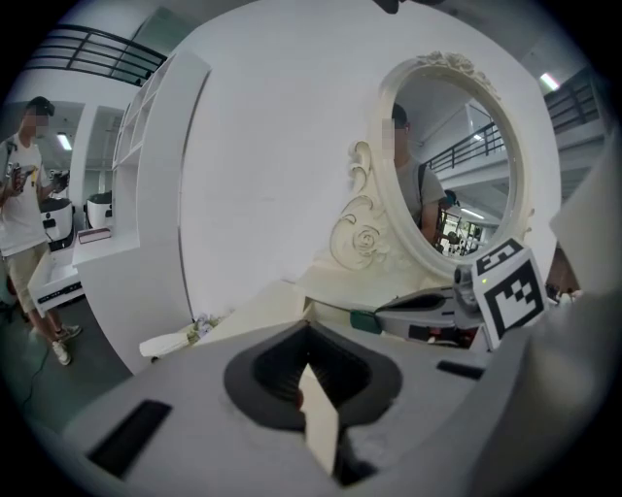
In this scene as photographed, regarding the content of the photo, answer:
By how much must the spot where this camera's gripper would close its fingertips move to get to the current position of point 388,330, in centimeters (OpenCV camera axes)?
(9.3, 5.1, 5.0)

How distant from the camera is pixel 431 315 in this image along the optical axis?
0.125 meters

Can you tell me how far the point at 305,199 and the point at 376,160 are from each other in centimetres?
23.1

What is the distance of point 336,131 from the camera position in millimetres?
350

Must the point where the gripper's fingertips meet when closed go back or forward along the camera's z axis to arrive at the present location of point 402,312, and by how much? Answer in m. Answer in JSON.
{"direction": "forward", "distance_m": 0.043}

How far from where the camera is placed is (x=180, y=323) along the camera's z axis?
0.753m

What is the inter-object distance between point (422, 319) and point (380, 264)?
8.72 inches

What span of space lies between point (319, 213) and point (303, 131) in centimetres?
27.0

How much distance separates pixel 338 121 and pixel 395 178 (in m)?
0.243

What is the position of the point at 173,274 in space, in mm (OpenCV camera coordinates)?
(-823, 155, 696)

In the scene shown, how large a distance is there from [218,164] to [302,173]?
0.407 metres

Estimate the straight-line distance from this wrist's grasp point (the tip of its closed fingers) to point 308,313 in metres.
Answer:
0.154

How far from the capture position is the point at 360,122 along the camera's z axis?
314 millimetres

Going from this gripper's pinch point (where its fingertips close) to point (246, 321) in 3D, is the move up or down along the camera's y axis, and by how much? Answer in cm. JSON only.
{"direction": "down", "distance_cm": 9.4}

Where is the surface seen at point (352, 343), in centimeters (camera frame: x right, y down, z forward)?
(2.3, 5.1, 6.9)

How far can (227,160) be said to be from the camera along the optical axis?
19.88 inches

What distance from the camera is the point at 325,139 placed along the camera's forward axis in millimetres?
370

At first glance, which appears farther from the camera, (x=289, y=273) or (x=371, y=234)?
(x=289, y=273)

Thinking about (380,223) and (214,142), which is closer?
(380,223)

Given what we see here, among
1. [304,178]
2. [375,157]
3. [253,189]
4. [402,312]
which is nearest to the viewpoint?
[402,312]

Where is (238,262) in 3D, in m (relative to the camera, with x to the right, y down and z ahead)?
(-0.299, 0.059, 0.584)

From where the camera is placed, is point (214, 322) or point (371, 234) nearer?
point (371, 234)

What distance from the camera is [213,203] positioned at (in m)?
0.569

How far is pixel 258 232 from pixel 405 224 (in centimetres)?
46.4

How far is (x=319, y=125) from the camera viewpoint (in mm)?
366

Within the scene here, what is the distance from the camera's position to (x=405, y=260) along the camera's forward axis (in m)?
0.320

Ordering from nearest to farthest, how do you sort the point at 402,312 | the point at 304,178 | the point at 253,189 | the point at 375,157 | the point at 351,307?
the point at 402,312 → the point at 351,307 → the point at 375,157 → the point at 304,178 → the point at 253,189
